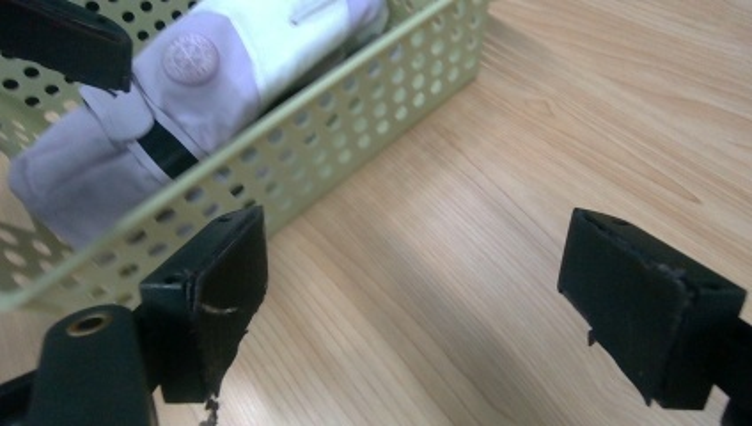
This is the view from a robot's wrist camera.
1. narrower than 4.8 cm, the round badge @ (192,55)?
yes
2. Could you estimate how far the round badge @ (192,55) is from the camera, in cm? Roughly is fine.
21
